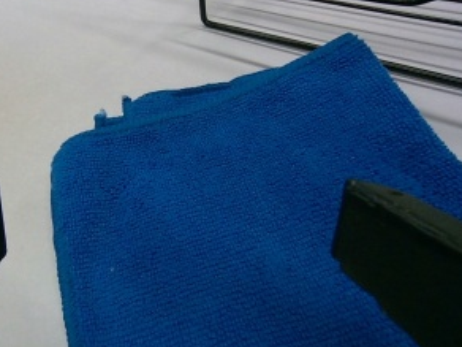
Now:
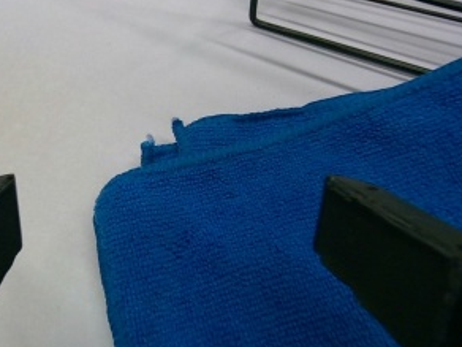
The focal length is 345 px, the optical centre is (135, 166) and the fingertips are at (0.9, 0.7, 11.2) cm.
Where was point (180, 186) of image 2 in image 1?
[121, 145]
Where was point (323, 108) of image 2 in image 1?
[246, 82]
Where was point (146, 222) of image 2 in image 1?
[89, 169]
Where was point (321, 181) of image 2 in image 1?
[238, 136]
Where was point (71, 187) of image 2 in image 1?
[41, 158]
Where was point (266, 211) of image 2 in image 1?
[190, 161]
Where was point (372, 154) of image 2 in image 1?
[282, 114]
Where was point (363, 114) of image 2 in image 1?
[273, 82]
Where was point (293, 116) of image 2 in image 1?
[222, 89]
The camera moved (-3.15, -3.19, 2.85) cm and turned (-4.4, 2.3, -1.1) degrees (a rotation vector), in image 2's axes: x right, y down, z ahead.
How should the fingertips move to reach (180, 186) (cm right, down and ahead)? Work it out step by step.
In image 1: (121, 145)
Lens distortion: small
Corrected for the turn = (121, 145) rotated by (4.4, -2.3, 1.1) degrees = (108, 118)
Parallax in x = 108 - 180 = -72 px
Pixels from centre = 108 - 135 = -27 px
Depth = (focal length * move right - pixels from centre * move ahead) / parallax = (345 * (-3.15) - (-27) * 2.85) / (-72) = (-1086.75 - (-76.95)) / (-72) = -1009.8 / (-72) = 14.0 cm
Right of the camera = (x - centre x) * depth / focal length = (180 - 135) * 14.0 / 345 = 1.8 cm
Down from the camera = (y - centre y) * depth / focal length = (186 - 166) * 14.0 / 345 = 0.8 cm
From the fingertips = (right, down, depth) - fingertips = (1.8, 0.8, 14.0) - (0.9, 0.7, 11.2) = (0.9, 0.1, 2.8) cm
Between the fingers? no
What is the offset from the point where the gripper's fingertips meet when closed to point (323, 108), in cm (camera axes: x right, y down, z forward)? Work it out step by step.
In image 1: (246, 82)
Lens distortion: small
Corrected for the turn = (246, 82) rotated by (4.4, -2.3, 1.1) degrees = (235, 57)
Parallax in x = 235 - 323 = -88 px
Pixels from centre = 235 - 135 = 100 px
Depth = (focal length * move right - pixels from centre * move ahead) / parallax = (345 * (-3.15) - 100 * 2.85) / (-88) = (-1086.75 - 285) / (-88) = -1371.75 / (-88) = 15.6 cm
Right of the camera = (x - centre x) * depth / focal length = (323 - 135) * 15.6 / 345 = 8.5 cm
Down from the camera = (y - centre y) * depth / focal length = (108 - 166) * 15.6 / 345 = -2.6 cm
From the fingertips = (right, down, depth) - fingertips = (8.5, -2.6, 15.6) - (0.9, 0.7, 11.2) = (7.6, -3.3, 4.4) cm
Between the fingers? no
